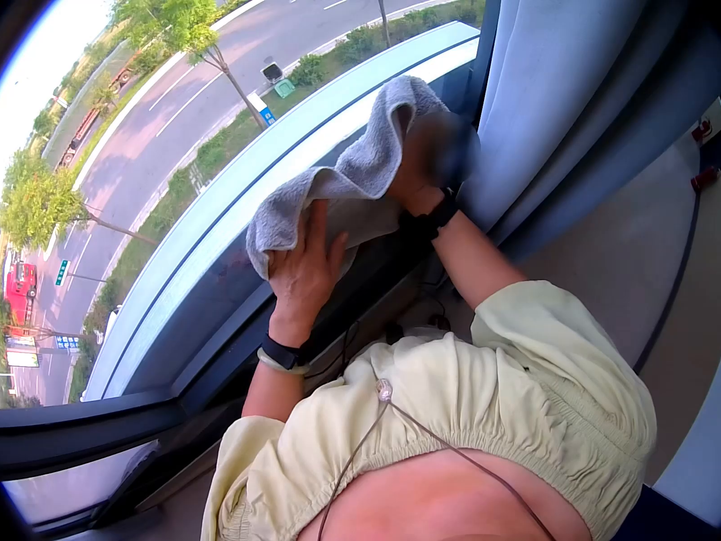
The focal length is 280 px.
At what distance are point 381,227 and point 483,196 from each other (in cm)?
15.6

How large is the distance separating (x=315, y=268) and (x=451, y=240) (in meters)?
0.177

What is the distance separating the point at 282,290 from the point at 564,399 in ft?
1.033

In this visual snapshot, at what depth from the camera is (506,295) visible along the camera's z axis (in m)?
0.279

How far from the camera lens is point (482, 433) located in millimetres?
150

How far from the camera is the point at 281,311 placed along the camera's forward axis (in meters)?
0.336

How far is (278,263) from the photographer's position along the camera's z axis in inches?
12.47

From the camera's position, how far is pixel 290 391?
341 mm

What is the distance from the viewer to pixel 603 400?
0.364 ft

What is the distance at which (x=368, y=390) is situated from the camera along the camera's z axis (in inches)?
9.84

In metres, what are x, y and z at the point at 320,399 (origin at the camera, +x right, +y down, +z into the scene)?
(-0.037, 0.117, 0.231)

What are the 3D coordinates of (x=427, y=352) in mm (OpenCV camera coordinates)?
(59, 72, 231)

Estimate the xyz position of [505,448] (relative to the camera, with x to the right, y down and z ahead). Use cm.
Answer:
(9.1, 11.3, 13.2)

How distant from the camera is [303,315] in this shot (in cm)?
33.5

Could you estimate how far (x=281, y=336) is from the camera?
0.338 m
